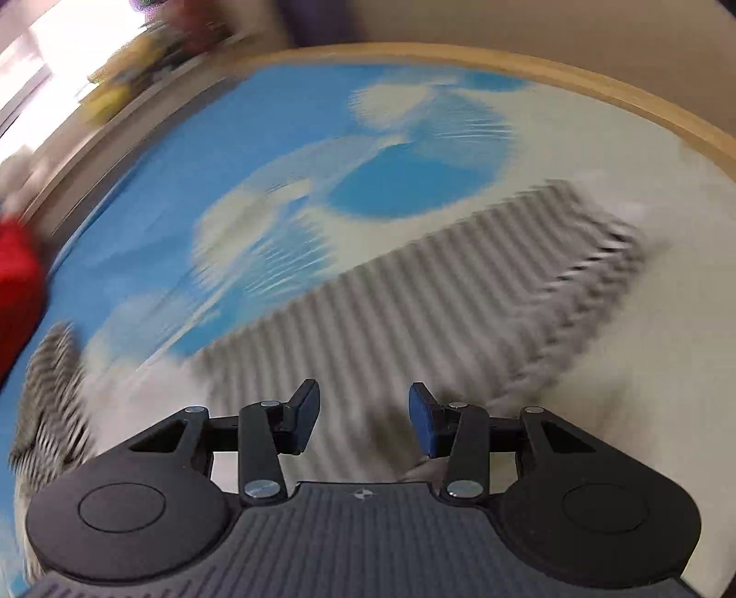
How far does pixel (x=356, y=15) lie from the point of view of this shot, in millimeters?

842 millimeters

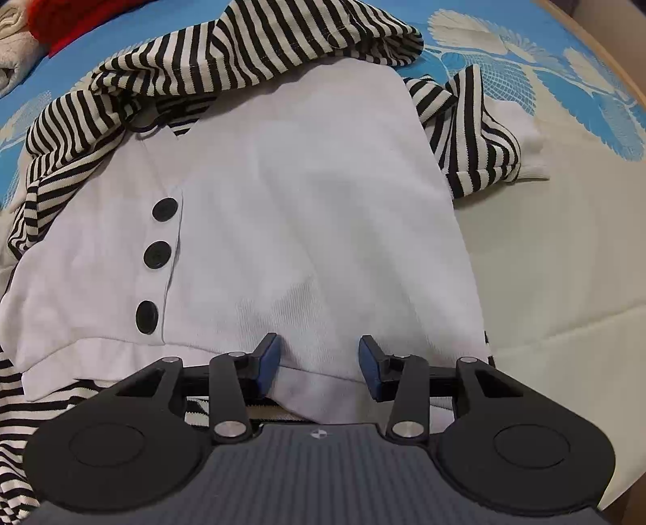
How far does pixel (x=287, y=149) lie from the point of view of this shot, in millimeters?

197 millimeters

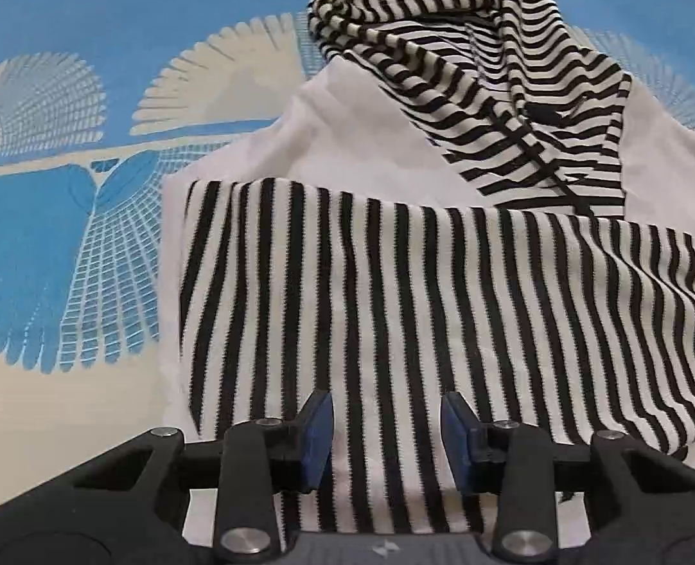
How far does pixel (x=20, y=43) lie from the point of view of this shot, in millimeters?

366 millimeters

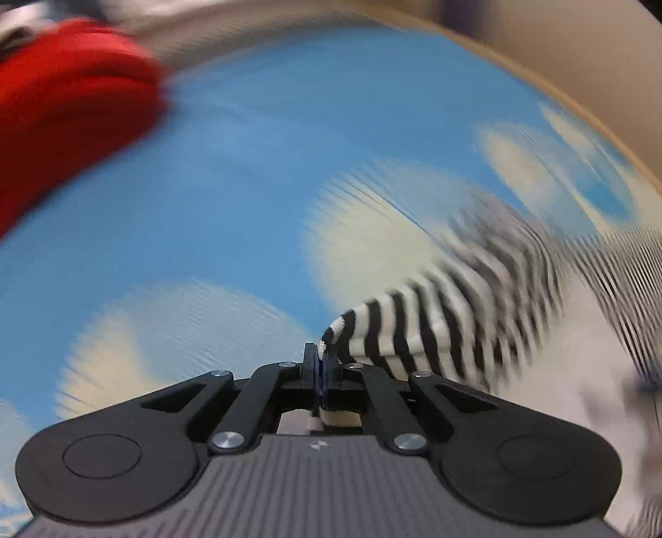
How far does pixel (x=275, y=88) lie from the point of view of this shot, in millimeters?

443 millimeters

